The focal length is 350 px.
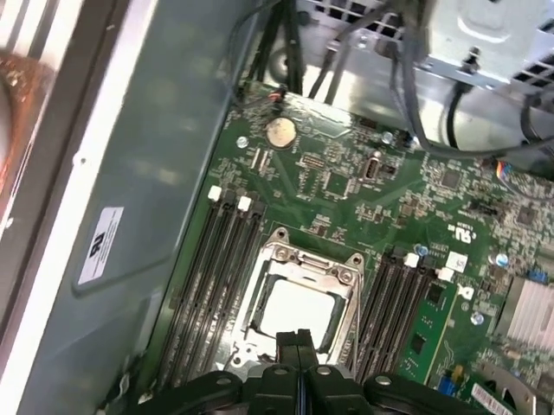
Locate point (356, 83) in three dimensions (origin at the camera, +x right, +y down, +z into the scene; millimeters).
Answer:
(60, -95, 254)

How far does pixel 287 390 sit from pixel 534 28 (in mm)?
188

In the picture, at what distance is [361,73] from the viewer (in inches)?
9.97

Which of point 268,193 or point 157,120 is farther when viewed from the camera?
point 268,193

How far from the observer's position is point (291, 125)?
9.22 inches

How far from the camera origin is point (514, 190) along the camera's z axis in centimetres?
23.7

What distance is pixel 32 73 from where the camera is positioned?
256 mm

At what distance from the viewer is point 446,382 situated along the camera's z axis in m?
0.233

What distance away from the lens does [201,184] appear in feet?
0.783

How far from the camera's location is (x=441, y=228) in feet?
0.780

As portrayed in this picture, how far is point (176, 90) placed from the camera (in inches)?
5.97

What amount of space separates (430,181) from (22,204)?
0.230 m

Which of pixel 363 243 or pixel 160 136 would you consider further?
pixel 363 243

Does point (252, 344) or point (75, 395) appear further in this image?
point (252, 344)

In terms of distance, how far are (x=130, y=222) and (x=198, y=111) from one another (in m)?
0.075

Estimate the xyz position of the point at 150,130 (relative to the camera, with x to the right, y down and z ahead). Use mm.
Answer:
(-51, -33, 140)

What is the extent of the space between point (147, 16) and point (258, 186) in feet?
0.507
